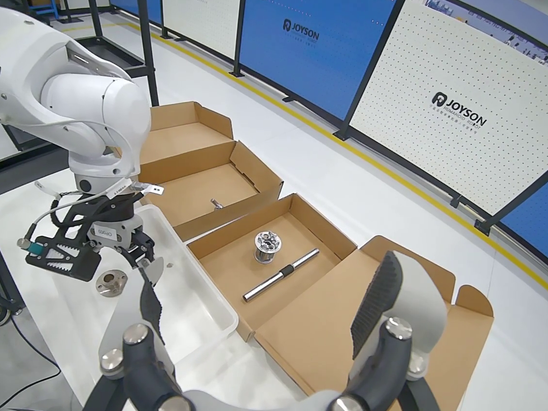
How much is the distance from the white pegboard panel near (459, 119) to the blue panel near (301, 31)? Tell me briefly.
Roughly 1.361 metres.
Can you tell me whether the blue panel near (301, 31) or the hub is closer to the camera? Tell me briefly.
The hub is closer to the camera.
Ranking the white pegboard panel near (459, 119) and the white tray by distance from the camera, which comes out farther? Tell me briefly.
The farther one is the white pegboard panel.
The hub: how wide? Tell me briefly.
It measures about 0.054 metres.
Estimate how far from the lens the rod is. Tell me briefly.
0.501 metres from the camera.
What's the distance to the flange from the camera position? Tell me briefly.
About 0.421 metres.
